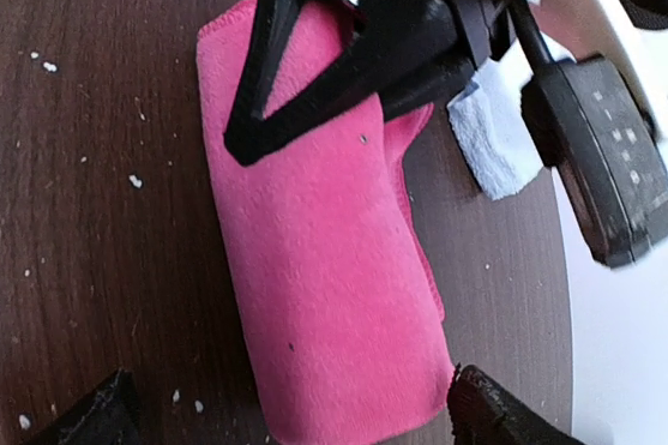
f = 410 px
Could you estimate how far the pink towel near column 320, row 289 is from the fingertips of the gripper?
29mm
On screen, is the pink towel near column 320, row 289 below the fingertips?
no
